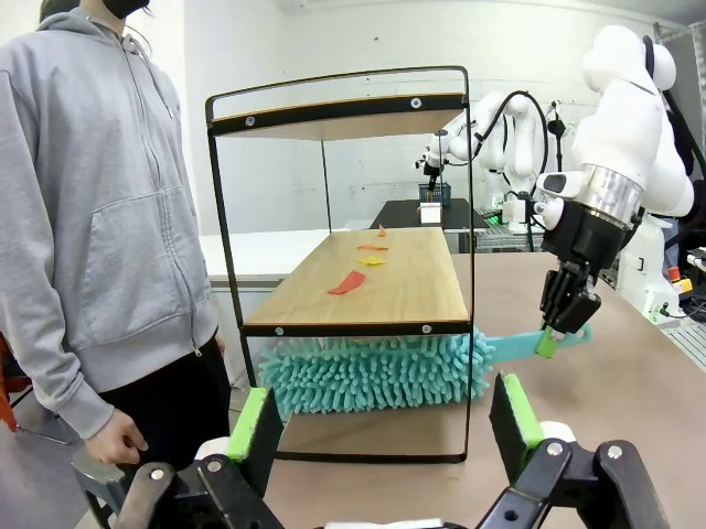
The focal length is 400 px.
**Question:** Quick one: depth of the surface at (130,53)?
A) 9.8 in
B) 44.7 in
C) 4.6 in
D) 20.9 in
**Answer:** D) 20.9 in

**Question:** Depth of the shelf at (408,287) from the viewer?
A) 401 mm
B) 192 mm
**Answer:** A) 401 mm

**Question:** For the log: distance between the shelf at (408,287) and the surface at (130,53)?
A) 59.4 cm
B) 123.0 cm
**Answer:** A) 59.4 cm

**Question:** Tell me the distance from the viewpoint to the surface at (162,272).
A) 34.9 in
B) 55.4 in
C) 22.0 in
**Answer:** C) 22.0 in

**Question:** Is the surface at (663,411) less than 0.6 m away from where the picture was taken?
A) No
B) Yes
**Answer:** B) Yes

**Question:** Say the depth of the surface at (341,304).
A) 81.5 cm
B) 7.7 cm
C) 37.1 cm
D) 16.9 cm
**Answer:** C) 37.1 cm

